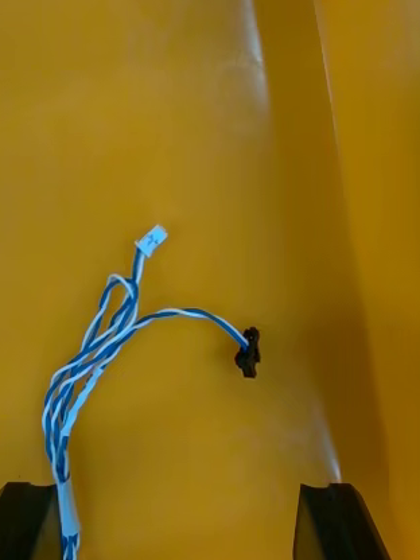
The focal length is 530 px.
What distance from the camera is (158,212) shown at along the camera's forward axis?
0.150m

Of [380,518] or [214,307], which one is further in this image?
[380,518]

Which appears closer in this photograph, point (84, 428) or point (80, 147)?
point (80, 147)

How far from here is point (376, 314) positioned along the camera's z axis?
16.6cm

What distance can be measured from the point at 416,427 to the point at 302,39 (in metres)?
0.120

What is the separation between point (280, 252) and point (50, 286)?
0.223 ft

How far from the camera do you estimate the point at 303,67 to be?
0.147m

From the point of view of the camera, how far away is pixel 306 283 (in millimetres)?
163

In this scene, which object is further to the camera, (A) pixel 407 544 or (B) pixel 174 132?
(A) pixel 407 544

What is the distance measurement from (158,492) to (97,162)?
10.5 centimetres

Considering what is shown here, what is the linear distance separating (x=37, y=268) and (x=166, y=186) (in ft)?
0.143

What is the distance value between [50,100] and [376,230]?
99mm

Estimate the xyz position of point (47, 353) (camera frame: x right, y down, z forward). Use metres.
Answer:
(-0.048, 0.021, 0.156)

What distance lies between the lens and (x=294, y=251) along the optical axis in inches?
6.30

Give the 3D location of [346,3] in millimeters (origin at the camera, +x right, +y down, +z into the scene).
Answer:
(37, -74, 139)

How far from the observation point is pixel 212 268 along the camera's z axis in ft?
0.516

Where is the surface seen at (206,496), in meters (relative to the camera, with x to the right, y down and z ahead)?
(-0.001, 0.069, 0.176)

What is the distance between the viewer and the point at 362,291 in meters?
0.166

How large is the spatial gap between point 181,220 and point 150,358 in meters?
0.043

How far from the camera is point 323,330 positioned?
0.168 meters

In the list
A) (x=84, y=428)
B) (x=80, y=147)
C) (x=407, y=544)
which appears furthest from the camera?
(x=407, y=544)

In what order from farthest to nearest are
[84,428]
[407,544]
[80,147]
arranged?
[407,544]
[84,428]
[80,147]

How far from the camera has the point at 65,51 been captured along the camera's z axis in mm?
136
